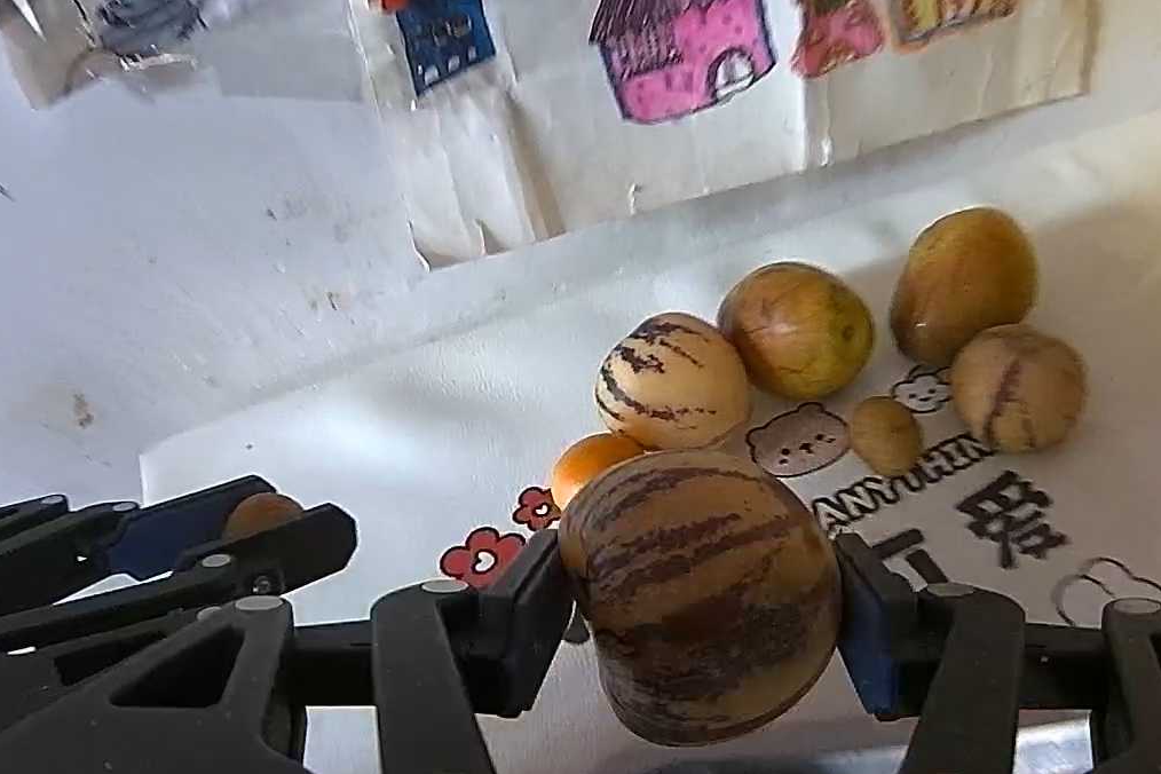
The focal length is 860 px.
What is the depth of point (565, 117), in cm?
35.6
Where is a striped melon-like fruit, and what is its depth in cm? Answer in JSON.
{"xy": [704, 574], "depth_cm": 11.3}
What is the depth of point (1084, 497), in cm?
28.2
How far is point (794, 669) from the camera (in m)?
0.114
